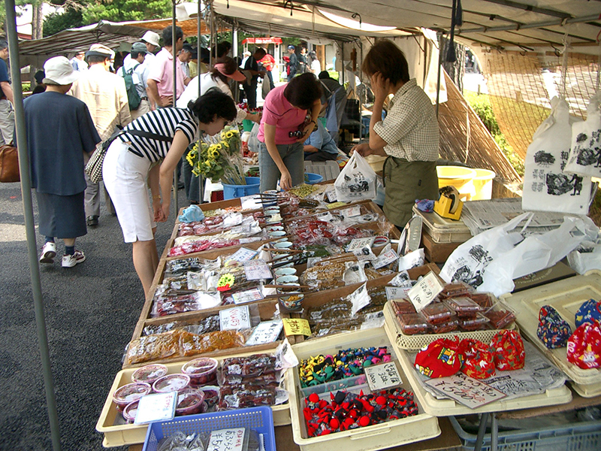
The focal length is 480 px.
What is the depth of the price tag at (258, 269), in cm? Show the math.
Endpoints: (244, 269), (270, 269)
True size ≈ 15.0 cm
Size in pixels = 270 - 244 = 26 px
Depth = focal length × true size / size in pixels = 480 × 15.0 / 26 = 276.9 cm
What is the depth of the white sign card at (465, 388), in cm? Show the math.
Endpoints: (424, 381), (505, 395)
True size ≈ 26.6 cm
Size in pixels = √((505 - 424)² + (395 - 381)²) = 82 px
Depth = focal length × true size / size in pixels = 480 × 26.6 / 82 = 155.7 cm
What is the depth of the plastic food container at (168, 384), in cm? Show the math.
Endpoints: (152, 385), (189, 381)
True size ≈ 15.7 cm
Size in pixels = √((189 - 152)² + (385 - 381)²) = 37 px
Depth = focal length × true size / size in pixels = 480 × 15.7 / 37 = 203.7 cm
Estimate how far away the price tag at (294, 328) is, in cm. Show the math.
Endpoints: (283, 327), (310, 327)
True size ≈ 12.6 cm
Size in pixels = 310 - 283 = 27 px
Depth = focal length × true size / size in pixels = 480 × 12.6 / 27 = 224.0 cm
